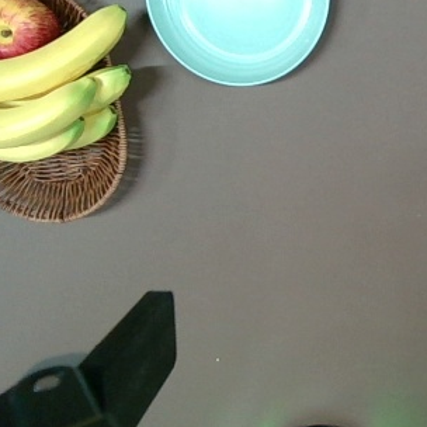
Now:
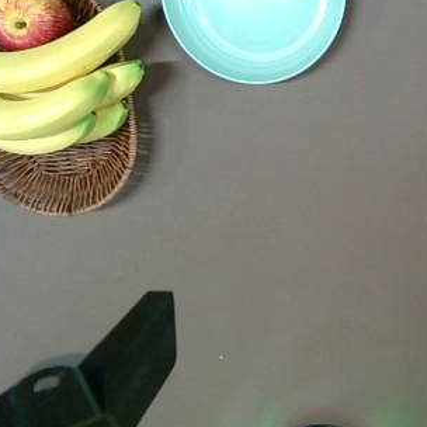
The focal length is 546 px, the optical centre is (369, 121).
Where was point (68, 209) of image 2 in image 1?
[60, 216]
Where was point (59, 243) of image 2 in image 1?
[53, 250]
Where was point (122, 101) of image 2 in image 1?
[110, 107]
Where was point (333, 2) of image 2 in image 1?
[317, 1]
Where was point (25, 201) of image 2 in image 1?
[18, 209]
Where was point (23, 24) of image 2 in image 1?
[9, 32]
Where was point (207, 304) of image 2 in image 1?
[202, 306]
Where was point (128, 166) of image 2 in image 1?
[118, 171]
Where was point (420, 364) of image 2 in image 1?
[417, 362]
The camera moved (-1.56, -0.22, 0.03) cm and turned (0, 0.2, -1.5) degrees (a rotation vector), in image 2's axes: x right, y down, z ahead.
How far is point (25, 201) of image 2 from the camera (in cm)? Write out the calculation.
Same point in image 1: (18, 209)
Lens distortion: too large to triangulate
Depth ≈ 62.7 cm
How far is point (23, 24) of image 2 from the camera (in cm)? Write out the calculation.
Same point in image 1: (9, 32)
Lens distortion: too large to triangulate
Depth ≈ 54.7 cm
